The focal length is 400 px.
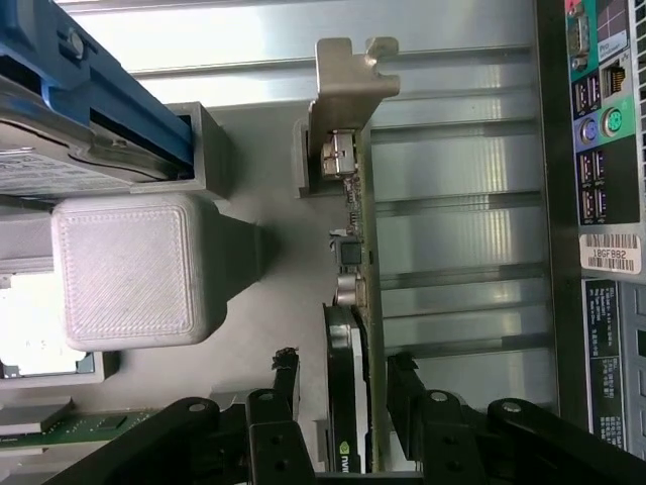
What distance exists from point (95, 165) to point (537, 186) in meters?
0.208

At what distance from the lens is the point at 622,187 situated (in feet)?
0.559

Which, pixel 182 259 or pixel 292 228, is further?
pixel 292 228

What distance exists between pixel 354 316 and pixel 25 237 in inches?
7.08

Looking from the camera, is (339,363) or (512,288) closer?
(339,363)

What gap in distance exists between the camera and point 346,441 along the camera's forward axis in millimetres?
137

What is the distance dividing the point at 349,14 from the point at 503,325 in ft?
0.617

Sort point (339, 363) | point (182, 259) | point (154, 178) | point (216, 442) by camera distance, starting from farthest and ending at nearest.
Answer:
point (154, 178) → point (339, 363) → point (216, 442) → point (182, 259)

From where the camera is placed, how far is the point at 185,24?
0.698 feet

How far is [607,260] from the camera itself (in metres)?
0.182

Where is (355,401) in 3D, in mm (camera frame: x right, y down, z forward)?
(12, 53, 136)

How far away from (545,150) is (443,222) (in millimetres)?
61

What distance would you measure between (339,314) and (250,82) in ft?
0.460

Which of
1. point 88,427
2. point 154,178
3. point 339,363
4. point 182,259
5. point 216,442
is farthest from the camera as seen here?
point 88,427

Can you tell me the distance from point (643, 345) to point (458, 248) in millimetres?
97

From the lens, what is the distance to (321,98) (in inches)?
3.68

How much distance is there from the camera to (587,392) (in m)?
0.203

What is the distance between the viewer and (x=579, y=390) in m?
0.203

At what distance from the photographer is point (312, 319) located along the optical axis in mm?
212

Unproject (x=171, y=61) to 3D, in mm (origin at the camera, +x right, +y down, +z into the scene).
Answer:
(-82, -101, 213)

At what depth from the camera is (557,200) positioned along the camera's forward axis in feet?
0.654

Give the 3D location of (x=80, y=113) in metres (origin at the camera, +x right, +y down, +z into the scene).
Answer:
(-0.055, -0.031, 0.090)

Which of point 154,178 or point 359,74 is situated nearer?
point 359,74
